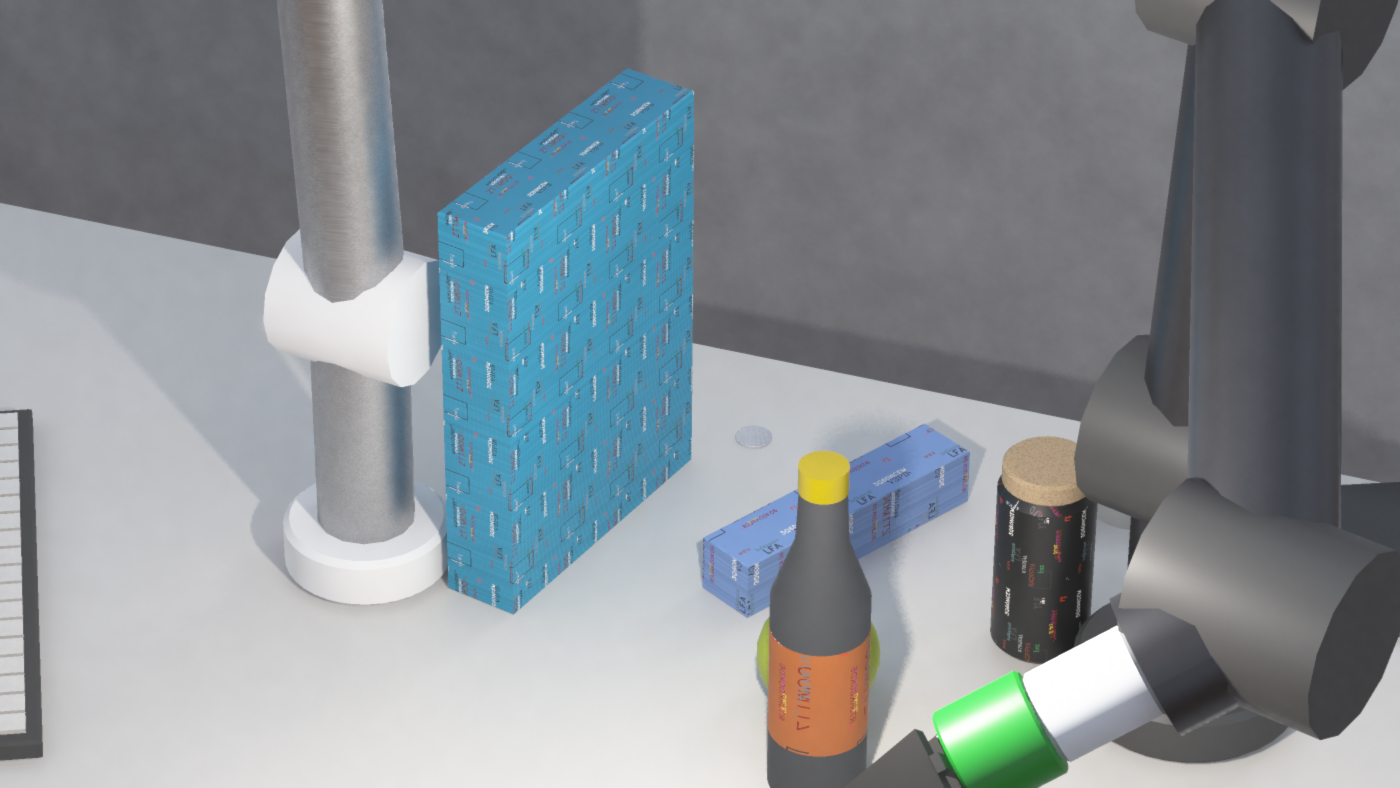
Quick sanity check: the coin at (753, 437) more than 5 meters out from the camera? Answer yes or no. No.
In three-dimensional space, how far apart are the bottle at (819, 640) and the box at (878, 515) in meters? Approximately 0.28 meters.
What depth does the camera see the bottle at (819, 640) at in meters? Approximately 2.90 meters.
